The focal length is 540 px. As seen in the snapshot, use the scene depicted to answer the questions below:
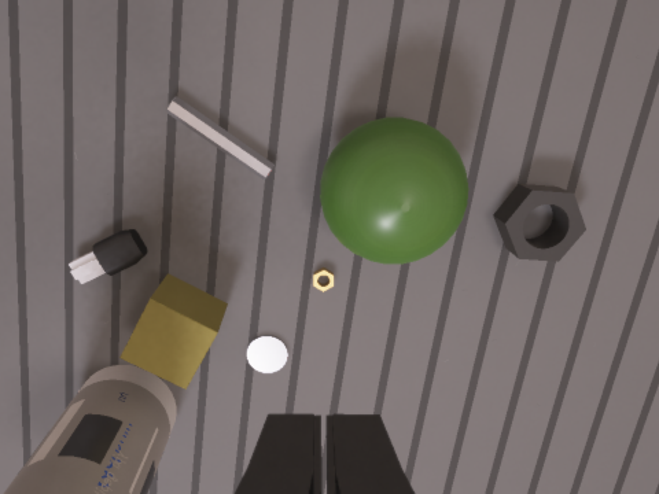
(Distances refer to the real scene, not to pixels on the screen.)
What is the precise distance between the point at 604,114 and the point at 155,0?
207 mm

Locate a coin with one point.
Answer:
[267,353]

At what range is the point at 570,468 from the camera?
30.8 centimetres

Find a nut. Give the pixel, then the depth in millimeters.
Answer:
[323, 284], 268 millimeters

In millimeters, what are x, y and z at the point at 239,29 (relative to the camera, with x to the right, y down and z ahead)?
(-40, -95, 234)

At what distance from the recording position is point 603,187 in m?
0.262

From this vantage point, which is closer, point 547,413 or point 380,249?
point 380,249

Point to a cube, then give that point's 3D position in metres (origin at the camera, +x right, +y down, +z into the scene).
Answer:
[175,331], at (-0.069, 0.038, 0.238)

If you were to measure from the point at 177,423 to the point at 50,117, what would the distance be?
17.0 cm

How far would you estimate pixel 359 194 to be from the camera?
20.1 centimetres

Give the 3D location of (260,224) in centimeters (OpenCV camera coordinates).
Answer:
(-3.4, -1.1, 26.0)

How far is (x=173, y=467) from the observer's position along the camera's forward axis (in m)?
0.298

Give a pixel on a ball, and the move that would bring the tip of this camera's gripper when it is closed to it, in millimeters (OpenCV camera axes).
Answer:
(394, 191), offset (25, -63, 91)

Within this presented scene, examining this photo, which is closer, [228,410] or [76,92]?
[76,92]

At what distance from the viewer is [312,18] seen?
0.769 feet

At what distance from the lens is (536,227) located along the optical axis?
26.6 cm

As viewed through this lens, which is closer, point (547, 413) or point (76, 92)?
point (76, 92)

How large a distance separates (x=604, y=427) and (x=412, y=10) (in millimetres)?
240

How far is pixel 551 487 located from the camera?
1.023ft

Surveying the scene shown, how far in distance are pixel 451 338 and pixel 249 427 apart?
0.119 meters

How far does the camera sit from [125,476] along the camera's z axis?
21.6cm

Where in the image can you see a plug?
[110,255]
